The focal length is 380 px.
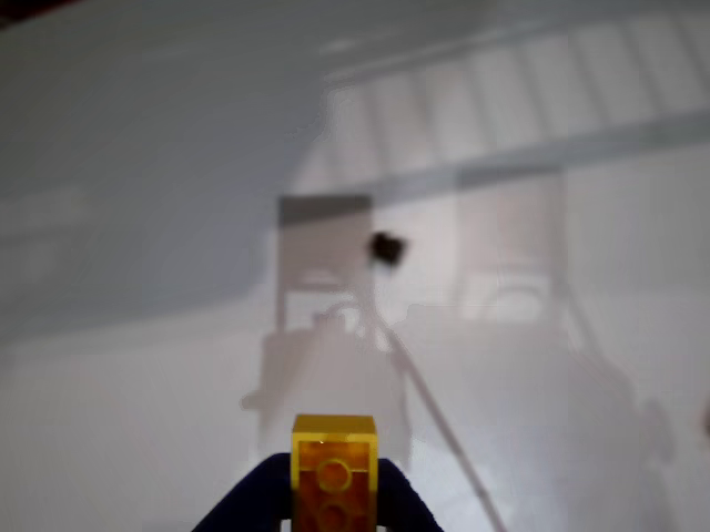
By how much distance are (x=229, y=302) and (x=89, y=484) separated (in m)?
0.138

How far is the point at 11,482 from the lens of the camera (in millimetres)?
238

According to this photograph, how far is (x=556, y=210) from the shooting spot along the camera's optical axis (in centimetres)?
20.0

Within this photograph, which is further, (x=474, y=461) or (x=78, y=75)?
(x=78, y=75)

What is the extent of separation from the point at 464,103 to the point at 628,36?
93 mm

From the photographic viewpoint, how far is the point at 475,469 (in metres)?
0.188

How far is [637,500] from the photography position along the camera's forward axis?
0.571 ft

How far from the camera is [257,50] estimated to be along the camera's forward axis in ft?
0.814

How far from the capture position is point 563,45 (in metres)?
0.212

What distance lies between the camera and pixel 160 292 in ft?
0.779

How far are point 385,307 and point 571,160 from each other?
125 mm

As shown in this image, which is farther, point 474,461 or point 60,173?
point 60,173

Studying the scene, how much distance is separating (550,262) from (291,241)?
14.1 centimetres

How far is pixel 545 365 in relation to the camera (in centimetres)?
19.0

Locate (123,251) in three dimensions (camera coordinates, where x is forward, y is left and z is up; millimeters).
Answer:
(246, 146, 13)

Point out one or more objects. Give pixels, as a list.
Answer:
- small black brick (387, 248)
- yellow brick (333, 471)

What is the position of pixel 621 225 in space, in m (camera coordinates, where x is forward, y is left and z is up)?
(0.193, -0.134, 0.023)
